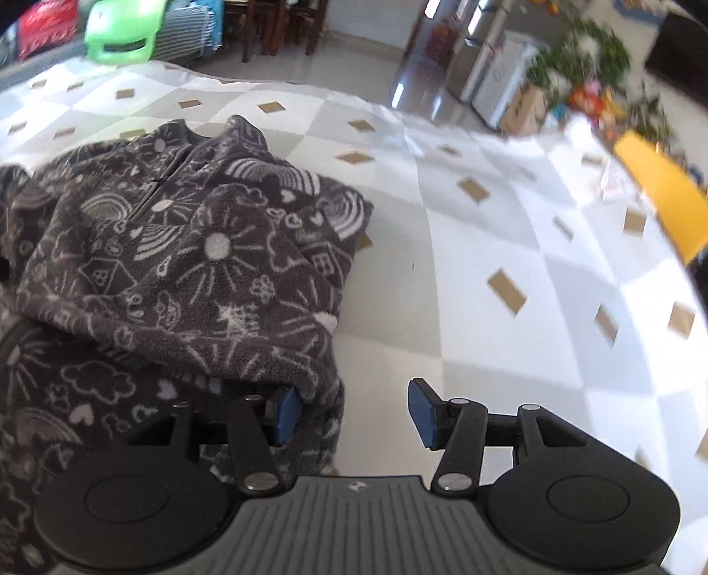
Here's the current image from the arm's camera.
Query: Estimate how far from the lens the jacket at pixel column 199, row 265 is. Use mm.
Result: 188mm
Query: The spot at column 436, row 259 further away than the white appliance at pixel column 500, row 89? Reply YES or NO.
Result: NO
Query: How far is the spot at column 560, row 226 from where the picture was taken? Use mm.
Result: 442mm
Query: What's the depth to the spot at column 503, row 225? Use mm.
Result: 382mm
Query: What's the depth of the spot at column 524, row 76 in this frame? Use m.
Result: 1.456m
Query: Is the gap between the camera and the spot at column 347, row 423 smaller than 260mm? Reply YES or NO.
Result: YES
